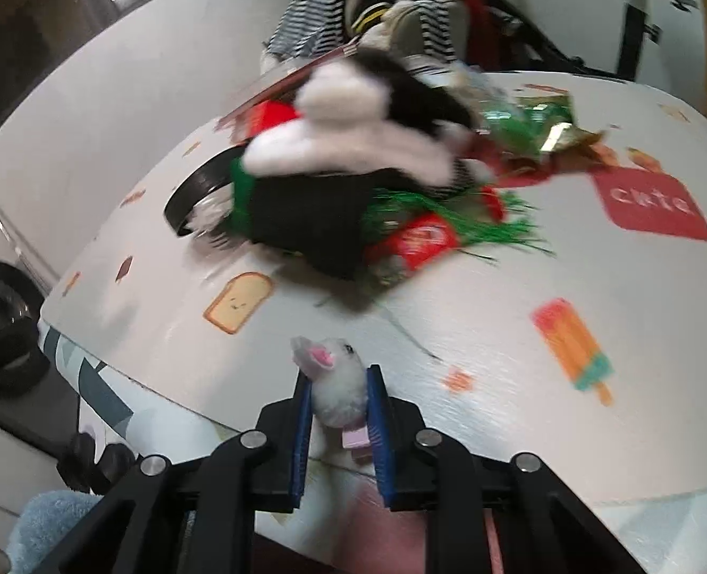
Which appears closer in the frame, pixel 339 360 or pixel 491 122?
pixel 339 360

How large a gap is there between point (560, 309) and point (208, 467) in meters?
0.147

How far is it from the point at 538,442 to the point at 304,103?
170mm

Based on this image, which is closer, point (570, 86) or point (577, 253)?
point (577, 253)

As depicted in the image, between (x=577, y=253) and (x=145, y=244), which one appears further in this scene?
(x=145, y=244)

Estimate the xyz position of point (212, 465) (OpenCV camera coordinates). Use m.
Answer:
(-0.032, 0.041, 0.062)

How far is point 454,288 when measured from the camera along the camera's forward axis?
0.154 meters

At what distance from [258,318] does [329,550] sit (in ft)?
0.422

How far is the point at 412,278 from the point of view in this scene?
16.6cm

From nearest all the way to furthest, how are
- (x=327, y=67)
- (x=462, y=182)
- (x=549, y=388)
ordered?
(x=549, y=388)
(x=327, y=67)
(x=462, y=182)

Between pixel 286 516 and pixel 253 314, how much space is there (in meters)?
0.114

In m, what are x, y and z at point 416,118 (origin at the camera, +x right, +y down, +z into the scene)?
(0.035, -0.091, 0.158)

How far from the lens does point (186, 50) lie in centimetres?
76.4

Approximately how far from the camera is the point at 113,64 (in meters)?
0.657

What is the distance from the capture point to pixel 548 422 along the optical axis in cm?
10.0

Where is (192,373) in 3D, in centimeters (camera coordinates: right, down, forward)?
(-9.3, 5.0, 16.9)

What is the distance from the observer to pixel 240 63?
2.879ft

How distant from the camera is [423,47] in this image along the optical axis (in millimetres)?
546

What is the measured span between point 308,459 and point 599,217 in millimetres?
204

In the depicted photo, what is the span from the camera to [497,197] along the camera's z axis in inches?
6.56

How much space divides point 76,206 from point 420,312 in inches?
50.99

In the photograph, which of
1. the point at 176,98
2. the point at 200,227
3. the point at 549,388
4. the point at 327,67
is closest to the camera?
the point at 549,388

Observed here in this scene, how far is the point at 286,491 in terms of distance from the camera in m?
0.060
